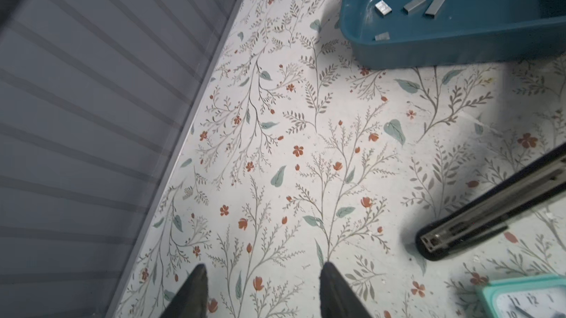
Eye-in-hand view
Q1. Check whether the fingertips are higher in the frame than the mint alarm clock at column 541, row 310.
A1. Yes.

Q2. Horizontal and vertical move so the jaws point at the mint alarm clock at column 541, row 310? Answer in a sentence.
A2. You point straight at the mint alarm clock at column 541, row 310 after moving 8.2 inches right and 3.8 inches down.

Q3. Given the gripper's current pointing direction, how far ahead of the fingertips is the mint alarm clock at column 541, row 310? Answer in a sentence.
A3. The mint alarm clock at column 541, row 310 lies ahead of the gripper tips, along the gripper axis, by 1.6 inches.

